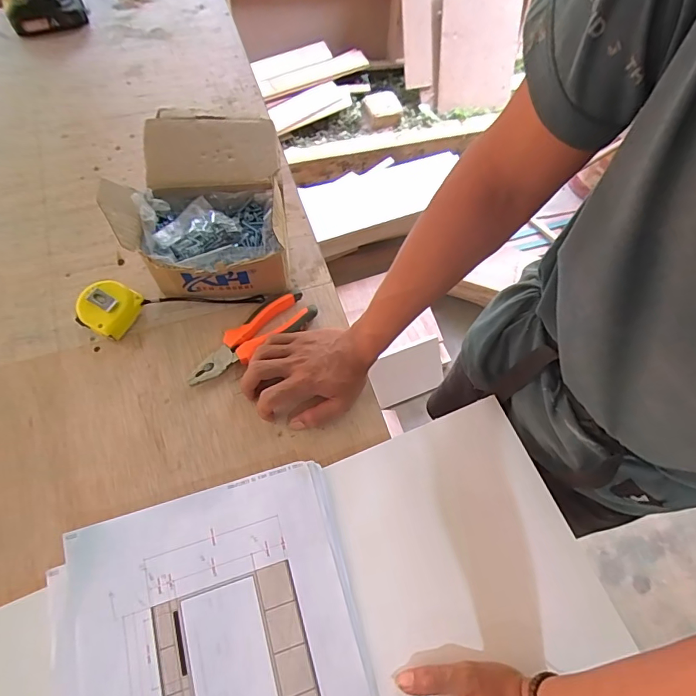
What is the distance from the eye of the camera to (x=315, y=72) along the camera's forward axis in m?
2.515

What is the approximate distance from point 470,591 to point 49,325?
0.594 metres

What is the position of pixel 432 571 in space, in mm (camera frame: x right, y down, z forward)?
(91, 239, 465)

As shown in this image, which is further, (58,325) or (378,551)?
(58,325)

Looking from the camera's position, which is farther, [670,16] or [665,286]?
[665,286]

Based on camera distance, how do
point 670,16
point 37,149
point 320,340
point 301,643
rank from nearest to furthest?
point 670,16 → point 301,643 → point 320,340 → point 37,149

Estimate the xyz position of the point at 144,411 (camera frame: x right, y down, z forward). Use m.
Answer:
(-0.240, 0.075, 0.513)

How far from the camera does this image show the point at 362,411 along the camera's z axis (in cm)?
52.7

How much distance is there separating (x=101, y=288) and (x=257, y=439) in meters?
0.273

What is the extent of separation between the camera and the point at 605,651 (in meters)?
0.424

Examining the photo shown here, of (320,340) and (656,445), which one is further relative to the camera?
(320,340)

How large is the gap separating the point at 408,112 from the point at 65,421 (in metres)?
2.536

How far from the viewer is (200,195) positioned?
0.548m

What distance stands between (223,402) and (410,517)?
0.835 feet

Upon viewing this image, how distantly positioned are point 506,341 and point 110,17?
3.294ft

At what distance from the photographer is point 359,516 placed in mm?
468

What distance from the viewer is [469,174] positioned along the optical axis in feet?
1.065

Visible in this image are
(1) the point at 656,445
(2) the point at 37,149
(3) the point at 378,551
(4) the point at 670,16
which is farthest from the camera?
(2) the point at 37,149

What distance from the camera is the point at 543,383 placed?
0.450 meters

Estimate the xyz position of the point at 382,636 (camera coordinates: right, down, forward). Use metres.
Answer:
(0.034, 0.283, 0.427)

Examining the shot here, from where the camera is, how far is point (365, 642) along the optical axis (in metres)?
0.422

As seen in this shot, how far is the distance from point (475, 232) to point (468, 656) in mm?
393

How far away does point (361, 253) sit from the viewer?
162.9 centimetres
